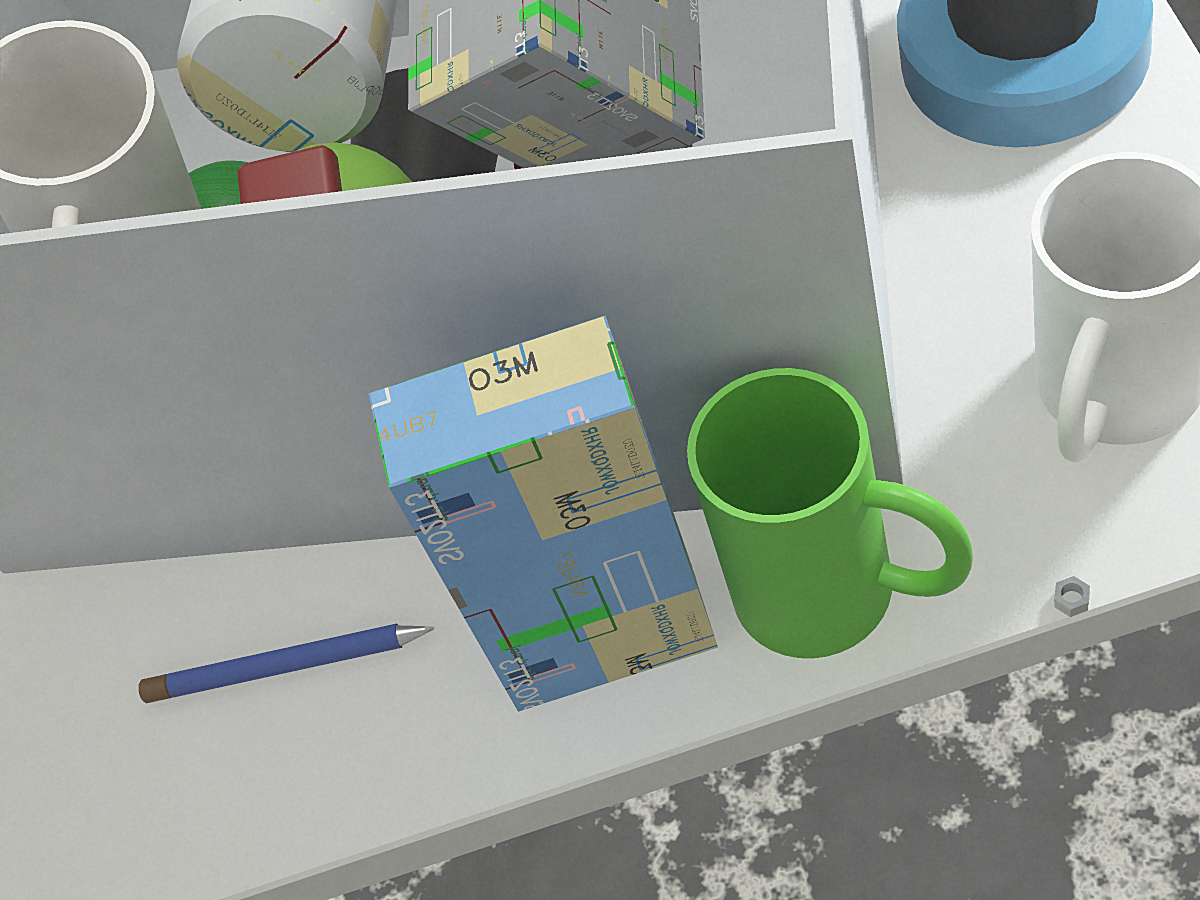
nearer the camera, the mug at (820, 549) or the pen at (278, 661)	The mug.
camera range to the nut at (1072, 586)	29.8 inches.
measured depth of the point at (176, 703)	32.1 inches.
real distance the pen at (278, 661) to the nut at (1072, 586)	12.7 inches.
the mug at (820, 549)–the point at (951, 117) distance	10.7 inches.
